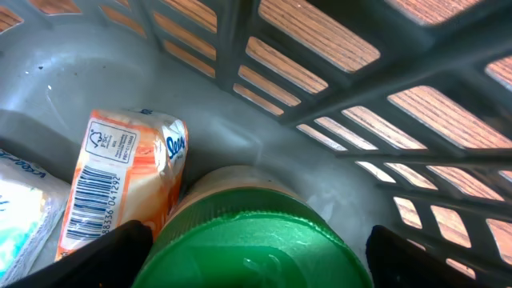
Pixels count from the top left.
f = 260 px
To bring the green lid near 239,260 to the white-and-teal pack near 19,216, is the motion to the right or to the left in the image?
left
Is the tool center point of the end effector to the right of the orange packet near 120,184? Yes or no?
yes
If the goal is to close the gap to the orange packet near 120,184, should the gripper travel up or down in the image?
up
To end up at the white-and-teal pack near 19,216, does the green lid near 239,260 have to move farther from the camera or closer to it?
farther
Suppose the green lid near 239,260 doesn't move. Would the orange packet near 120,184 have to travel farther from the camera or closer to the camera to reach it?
closer
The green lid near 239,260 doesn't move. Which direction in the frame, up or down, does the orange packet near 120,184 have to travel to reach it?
down
